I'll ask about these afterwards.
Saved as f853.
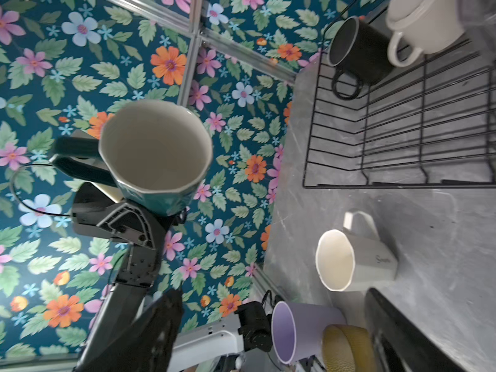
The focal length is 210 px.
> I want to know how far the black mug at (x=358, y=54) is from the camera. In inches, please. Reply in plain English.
Maybe 13.3 inches.
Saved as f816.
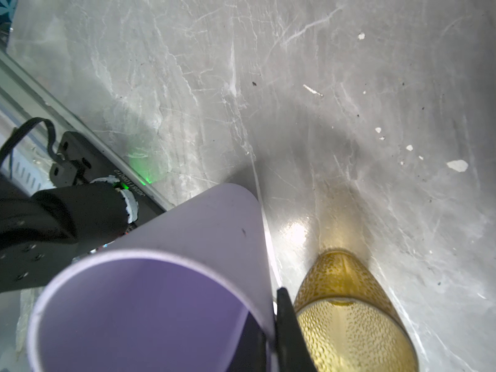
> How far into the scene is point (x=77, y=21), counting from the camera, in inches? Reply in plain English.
9.7 inches.
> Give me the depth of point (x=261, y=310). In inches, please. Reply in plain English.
Roughly 2.7 inches from the viewpoint.
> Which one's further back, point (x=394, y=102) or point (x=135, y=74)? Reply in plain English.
Point (x=135, y=74), it's more distant.
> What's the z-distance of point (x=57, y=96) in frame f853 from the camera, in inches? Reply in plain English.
Approximately 25.9 inches.
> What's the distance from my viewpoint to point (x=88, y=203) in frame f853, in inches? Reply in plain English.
It's 12.6 inches away.
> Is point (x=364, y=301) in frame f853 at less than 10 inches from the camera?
no
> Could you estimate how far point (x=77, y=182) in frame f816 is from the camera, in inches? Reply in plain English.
10.6 inches, roughly.
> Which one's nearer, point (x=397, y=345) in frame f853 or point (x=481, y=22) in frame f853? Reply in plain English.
The nearer one is point (x=397, y=345) in frame f853.
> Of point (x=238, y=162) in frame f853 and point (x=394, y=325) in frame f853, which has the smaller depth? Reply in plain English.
That would be point (x=394, y=325) in frame f853.
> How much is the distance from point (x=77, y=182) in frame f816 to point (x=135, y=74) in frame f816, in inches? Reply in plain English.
The distance is about 5.5 inches.
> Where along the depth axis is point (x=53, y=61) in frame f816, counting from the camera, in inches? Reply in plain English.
I'd say 10.6 inches.
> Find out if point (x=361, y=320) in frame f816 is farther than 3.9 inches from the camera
yes
